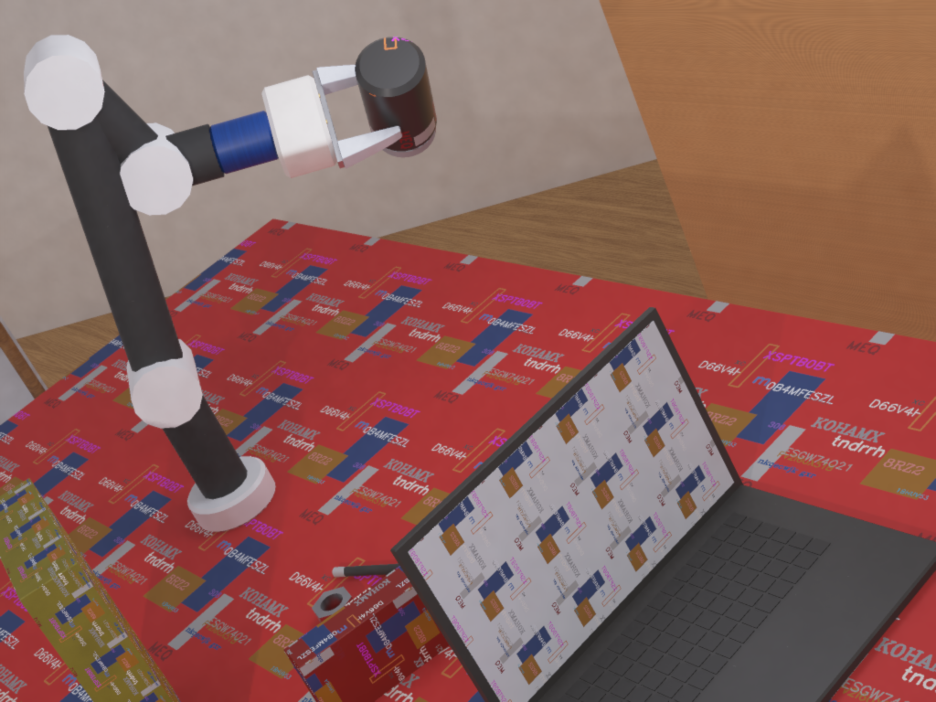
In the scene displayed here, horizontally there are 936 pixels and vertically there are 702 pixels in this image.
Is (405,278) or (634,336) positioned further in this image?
(405,278)

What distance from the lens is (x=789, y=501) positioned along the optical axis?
1.416 m

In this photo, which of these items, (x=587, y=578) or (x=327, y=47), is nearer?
(x=587, y=578)

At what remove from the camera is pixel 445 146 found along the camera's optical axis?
171.47 inches

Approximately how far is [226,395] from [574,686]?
0.854 m

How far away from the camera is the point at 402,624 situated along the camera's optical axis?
4.651 ft

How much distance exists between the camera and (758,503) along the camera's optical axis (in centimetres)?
143.1

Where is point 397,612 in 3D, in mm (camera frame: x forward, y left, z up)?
(1411, 65, -241)

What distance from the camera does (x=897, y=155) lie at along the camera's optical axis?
2.481m

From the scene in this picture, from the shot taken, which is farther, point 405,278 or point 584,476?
point 405,278

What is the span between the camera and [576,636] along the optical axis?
1.350 meters

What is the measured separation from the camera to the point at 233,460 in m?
1.757

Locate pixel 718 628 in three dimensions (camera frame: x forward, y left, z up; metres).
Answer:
(1.316, -0.215, -0.238)

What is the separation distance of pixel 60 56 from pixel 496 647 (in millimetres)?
710

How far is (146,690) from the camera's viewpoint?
1.333 meters

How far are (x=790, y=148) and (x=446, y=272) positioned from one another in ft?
2.785

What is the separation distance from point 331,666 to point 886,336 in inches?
26.05
